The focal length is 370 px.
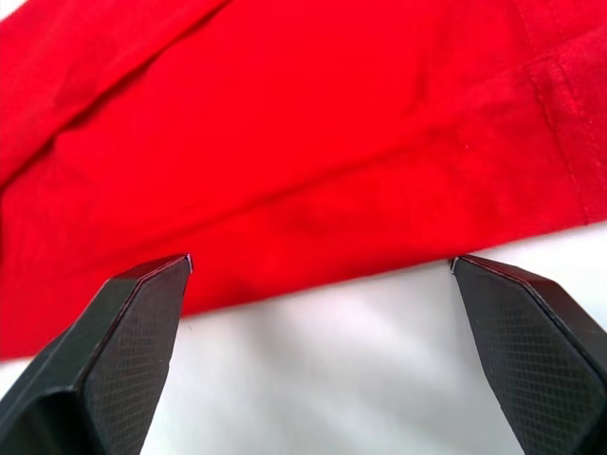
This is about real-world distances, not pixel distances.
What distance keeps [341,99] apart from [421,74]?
2.5 cm

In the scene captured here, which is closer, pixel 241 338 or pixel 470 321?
pixel 470 321

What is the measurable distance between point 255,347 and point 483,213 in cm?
8.6

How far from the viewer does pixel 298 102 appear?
12.8 centimetres

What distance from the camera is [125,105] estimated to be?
6.89 inches

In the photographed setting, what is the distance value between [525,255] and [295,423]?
0.286ft

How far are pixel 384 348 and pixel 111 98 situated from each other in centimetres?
16.9

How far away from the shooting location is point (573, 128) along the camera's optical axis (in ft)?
0.287

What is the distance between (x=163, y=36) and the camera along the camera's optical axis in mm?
162

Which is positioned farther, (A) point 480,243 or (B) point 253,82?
(B) point 253,82

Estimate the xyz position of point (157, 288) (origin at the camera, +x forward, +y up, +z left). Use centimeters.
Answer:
(8.0, -1.4, 3.1)

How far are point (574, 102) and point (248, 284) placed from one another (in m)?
0.107

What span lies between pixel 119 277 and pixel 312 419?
8.0 cm

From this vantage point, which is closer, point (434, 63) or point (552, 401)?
point (552, 401)

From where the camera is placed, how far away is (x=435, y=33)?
0.347 feet

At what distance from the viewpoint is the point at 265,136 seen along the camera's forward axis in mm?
133

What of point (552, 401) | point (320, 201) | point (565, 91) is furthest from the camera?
point (320, 201)

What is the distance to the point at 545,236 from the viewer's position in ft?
0.298

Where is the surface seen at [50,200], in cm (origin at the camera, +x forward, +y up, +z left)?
(19.8, 1.3, 13.6)

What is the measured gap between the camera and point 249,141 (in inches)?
5.35

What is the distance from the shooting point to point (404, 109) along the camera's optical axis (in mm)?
108

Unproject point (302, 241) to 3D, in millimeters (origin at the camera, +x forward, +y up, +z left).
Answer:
(121, -5, 1)

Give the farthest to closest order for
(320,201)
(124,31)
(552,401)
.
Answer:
(124,31), (320,201), (552,401)
